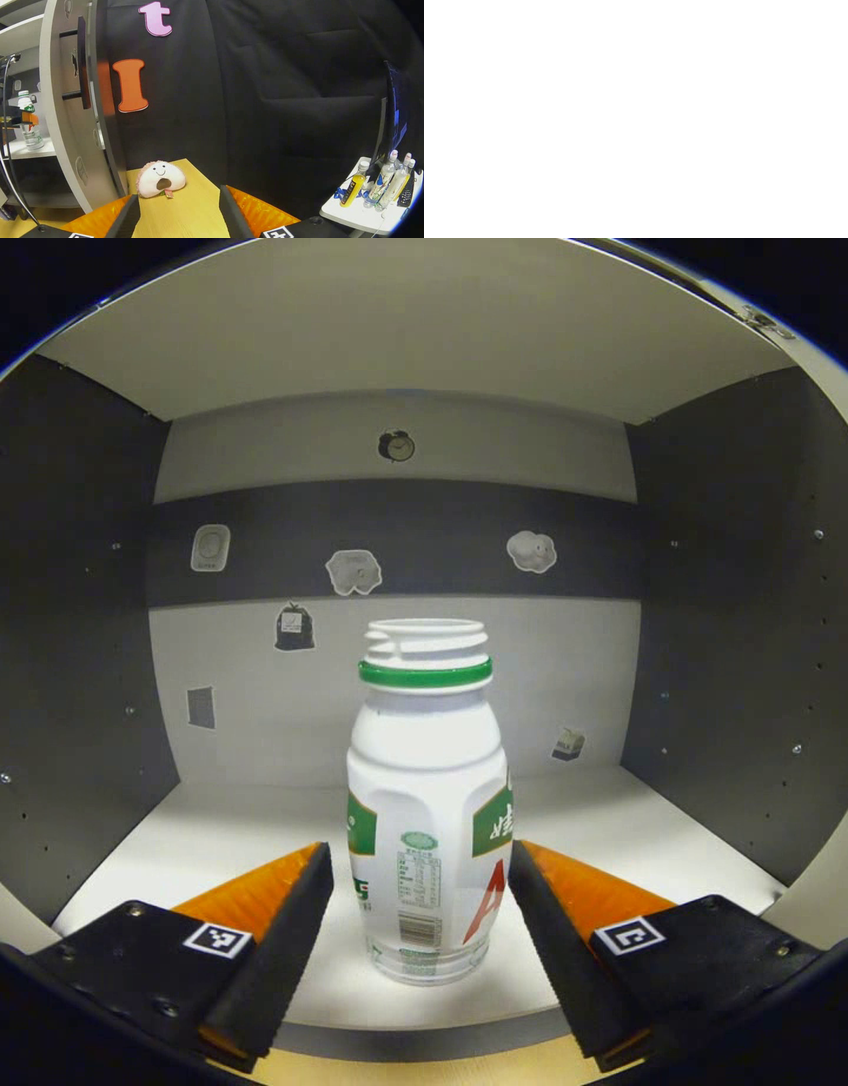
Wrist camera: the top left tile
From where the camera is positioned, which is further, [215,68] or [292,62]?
[215,68]

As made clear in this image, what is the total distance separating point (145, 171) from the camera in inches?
26.29

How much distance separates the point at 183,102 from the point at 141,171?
530 millimetres

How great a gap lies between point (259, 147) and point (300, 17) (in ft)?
2.840

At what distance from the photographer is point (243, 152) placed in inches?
44.59

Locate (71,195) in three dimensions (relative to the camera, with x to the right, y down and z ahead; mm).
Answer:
(-477, 320, 410)

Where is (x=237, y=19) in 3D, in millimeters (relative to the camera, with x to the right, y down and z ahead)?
(197, -713, 951)

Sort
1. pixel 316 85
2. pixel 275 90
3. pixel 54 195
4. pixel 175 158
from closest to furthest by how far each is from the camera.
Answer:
pixel 54 195, pixel 316 85, pixel 275 90, pixel 175 158

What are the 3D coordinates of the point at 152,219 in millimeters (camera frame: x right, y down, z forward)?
(-195, 416, 508)

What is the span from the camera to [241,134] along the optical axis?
1.130m

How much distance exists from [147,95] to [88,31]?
2.003 ft

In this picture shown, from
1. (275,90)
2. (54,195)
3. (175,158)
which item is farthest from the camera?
(175,158)

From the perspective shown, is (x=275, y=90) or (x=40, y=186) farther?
(x=275, y=90)

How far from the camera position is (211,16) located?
1.075 m

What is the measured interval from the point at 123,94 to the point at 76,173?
0.785 meters

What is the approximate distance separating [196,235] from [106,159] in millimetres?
389

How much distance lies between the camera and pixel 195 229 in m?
0.466

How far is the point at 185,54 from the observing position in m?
0.996

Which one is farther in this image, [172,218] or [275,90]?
[275,90]

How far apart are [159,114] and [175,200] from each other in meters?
0.556

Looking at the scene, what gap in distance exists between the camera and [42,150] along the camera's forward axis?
312mm

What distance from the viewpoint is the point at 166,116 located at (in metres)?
0.994

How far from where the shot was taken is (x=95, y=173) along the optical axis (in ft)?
0.852
